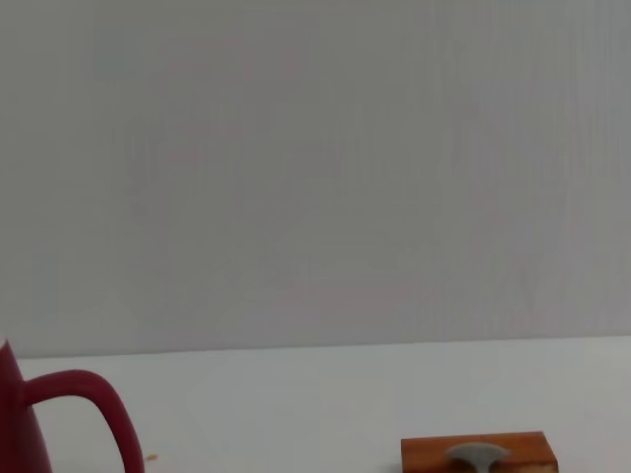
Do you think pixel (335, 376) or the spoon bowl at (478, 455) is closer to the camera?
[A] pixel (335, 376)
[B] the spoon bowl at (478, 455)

B

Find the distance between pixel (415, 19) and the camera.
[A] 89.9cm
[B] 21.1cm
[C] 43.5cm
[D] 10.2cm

C

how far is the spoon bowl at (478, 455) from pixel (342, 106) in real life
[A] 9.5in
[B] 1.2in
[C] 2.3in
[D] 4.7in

A

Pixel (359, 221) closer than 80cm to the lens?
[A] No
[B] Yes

B

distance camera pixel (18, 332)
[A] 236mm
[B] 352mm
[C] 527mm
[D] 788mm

C

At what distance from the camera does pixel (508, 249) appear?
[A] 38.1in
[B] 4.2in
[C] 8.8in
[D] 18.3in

D

